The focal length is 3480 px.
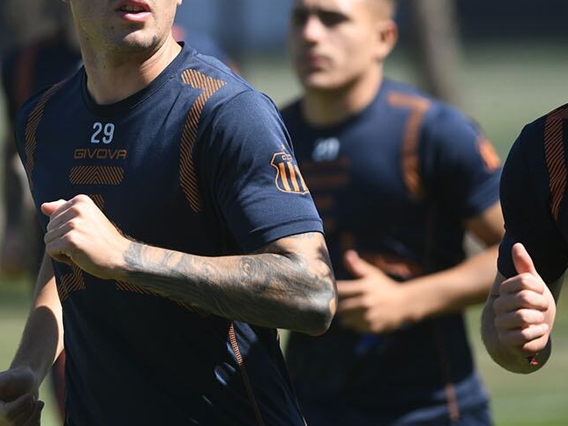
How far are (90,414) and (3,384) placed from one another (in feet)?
0.93

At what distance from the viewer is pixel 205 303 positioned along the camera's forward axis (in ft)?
27.5

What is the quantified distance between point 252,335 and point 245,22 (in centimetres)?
5019

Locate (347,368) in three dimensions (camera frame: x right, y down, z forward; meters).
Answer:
(0.22, 0.55, 12.37)

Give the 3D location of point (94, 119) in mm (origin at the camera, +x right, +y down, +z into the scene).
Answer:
(-508, -252, 9362)

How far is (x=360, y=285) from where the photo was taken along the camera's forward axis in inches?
467

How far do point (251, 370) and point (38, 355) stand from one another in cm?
93

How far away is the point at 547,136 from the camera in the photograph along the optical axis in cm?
893

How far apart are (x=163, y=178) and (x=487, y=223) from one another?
3546mm

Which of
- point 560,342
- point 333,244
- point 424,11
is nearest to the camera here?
point 333,244

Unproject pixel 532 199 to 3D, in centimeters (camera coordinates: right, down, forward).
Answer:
(64, -4, 894)

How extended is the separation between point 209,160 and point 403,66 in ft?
209

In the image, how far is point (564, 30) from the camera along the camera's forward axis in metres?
69.5

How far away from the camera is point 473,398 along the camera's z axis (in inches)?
497

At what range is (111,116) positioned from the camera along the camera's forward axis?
30.4 feet

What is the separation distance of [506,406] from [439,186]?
13901 millimetres

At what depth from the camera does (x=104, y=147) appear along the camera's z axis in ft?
30.2

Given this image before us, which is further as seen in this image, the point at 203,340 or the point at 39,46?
the point at 39,46

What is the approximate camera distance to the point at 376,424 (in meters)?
12.3

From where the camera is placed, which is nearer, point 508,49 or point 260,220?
point 260,220

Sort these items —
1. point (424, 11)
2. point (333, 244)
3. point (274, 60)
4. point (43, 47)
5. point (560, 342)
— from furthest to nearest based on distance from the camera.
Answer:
point (274, 60), point (424, 11), point (560, 342), point (43, 47), point (333, 244)

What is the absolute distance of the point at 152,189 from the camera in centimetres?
894

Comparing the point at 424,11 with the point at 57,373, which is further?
the point at 424,11
